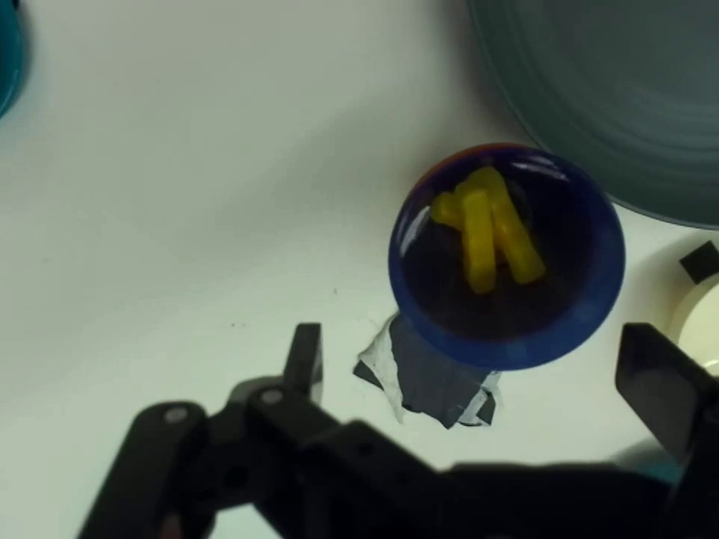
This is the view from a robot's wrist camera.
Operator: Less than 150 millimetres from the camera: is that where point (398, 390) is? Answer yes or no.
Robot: no
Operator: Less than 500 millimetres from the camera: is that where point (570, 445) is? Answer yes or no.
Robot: yes
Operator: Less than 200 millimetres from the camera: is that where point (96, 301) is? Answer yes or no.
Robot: no
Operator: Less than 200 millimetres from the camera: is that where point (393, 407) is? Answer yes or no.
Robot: no
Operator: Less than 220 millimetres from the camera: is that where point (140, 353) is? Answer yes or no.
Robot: no
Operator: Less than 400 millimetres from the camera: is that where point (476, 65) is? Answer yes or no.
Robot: yes
